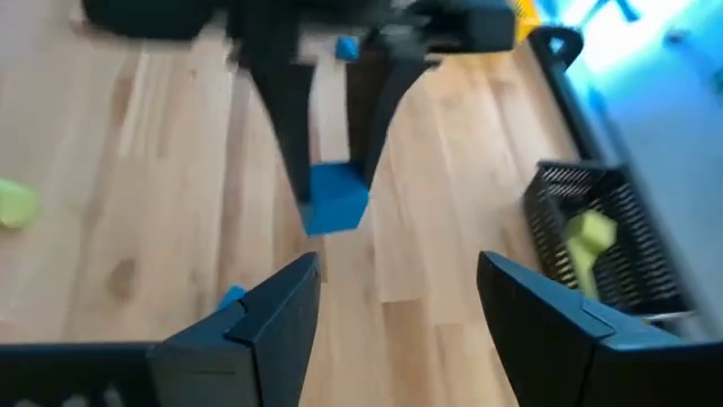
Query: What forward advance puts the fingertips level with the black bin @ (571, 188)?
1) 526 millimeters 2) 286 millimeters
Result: 2
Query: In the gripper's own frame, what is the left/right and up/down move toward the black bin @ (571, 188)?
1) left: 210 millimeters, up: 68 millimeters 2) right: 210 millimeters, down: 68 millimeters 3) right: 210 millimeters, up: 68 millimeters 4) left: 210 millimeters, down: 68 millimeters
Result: 2
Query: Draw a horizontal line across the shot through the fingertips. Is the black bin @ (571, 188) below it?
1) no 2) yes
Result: 1
